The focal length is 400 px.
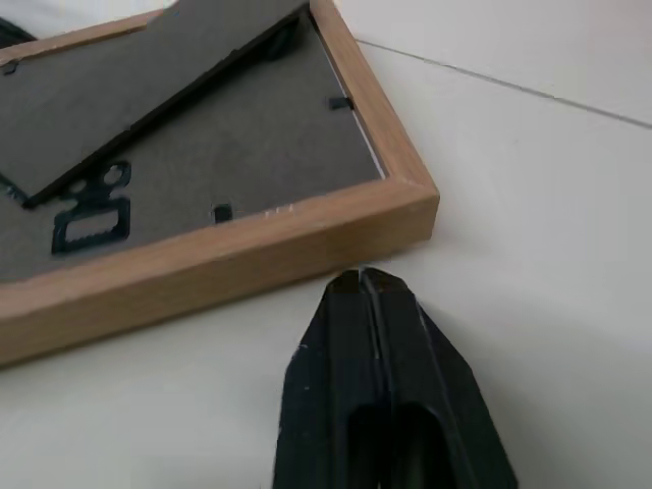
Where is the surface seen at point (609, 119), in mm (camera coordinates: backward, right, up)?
(-131, 95, 41)

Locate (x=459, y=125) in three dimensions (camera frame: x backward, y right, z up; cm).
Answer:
(-13.3, 4.6, 3.9)

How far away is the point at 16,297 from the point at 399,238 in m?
0.093

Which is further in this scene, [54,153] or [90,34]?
[90,34]

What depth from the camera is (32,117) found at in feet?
0.406

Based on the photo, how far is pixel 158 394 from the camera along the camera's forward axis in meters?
0.094

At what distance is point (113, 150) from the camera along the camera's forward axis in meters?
0.116

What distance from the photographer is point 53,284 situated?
0.095 m

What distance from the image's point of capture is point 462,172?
121 mm

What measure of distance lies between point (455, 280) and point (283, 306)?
0.144 feet

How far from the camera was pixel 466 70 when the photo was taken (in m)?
0.149

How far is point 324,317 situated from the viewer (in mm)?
73

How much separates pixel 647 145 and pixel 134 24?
7.39 inches

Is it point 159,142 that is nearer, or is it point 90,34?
point 159,142

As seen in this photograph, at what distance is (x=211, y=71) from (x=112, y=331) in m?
0.081

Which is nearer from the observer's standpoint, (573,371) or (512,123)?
(573,371)

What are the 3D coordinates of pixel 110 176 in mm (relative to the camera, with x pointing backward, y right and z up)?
(-110, -58, 19)

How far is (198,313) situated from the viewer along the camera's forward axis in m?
0.105

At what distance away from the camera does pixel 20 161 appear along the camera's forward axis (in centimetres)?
11.1

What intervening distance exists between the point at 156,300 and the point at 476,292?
7.8 centimetres
